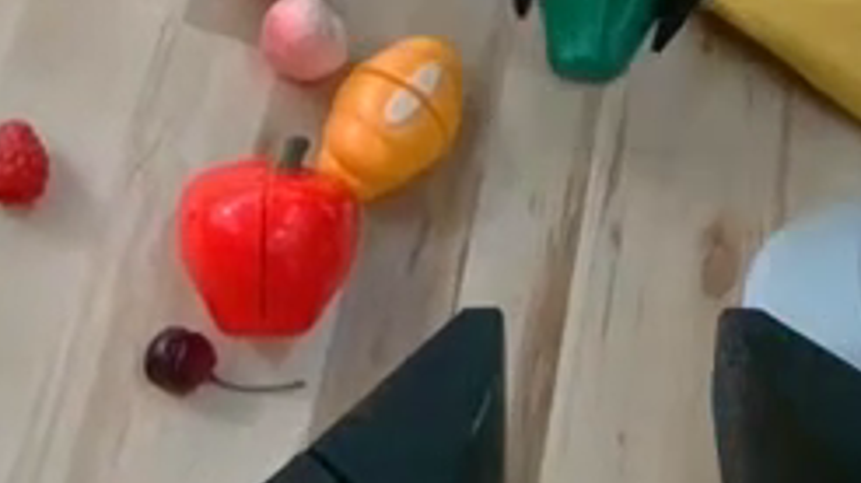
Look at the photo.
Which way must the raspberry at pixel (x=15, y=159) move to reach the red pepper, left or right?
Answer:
right
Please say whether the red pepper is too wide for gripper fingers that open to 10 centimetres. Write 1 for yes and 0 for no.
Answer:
0
